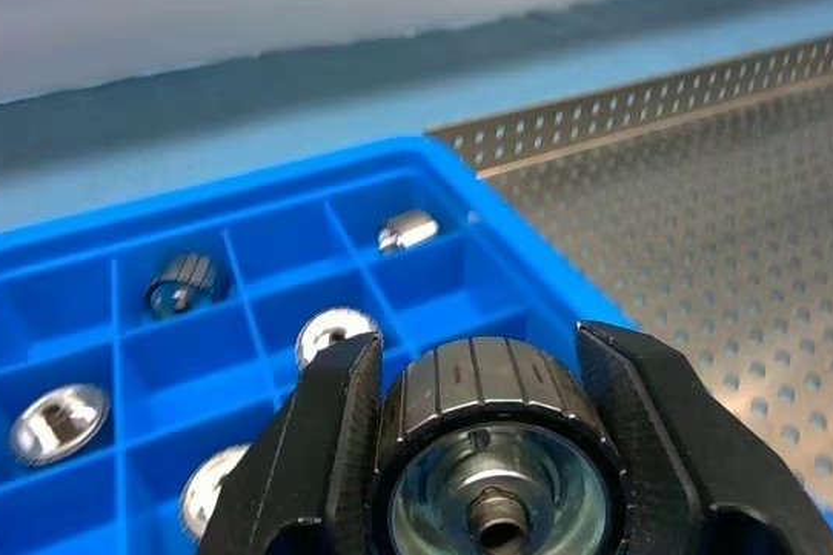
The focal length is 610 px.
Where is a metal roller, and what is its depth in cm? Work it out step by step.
Pixel: (498, 497)
Opposite edges: (374, 481), (624, 481)
Span in pixels = 624 - 374 = 250 px
Real span ~ 3.1 cm
Distance = focal length * real span / span in pixels = 610 * 3.1 / 250 = 7.6 cm
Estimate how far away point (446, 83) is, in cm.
52.2
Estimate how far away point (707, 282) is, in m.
0.313
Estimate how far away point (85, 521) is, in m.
0.200
